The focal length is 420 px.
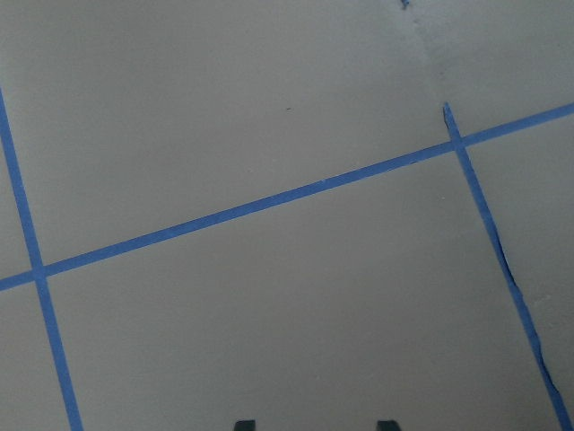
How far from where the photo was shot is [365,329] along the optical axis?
1.215 ft

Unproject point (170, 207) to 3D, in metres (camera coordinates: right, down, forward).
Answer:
(-0.106, -0.009, 0.381)

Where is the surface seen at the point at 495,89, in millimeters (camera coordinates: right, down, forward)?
(201, -124, 402)

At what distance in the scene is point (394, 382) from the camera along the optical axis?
1.197 feet

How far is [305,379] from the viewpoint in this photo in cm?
36.4

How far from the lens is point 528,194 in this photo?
0.389m

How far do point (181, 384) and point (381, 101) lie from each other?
12.40 inches

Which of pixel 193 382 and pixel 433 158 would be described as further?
pixel 433 158

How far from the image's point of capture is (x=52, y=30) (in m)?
0.400

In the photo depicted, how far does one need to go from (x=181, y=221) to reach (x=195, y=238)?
2.0 centimetres

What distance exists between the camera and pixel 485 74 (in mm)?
403

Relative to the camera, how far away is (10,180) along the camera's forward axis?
381mm

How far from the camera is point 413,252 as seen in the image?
0.380m

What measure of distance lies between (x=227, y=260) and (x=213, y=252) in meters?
0.015

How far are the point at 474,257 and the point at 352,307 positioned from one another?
12.2cm

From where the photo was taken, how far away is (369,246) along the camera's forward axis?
38.0 cm

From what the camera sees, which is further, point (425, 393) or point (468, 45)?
point (468, 45)

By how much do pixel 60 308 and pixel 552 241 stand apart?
0.448 meters

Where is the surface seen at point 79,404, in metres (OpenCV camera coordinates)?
(-0.179, 0.160, 0.357)

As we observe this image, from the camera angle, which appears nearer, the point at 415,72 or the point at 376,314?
the point at 376,314

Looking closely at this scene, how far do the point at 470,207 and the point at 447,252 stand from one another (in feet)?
0.155
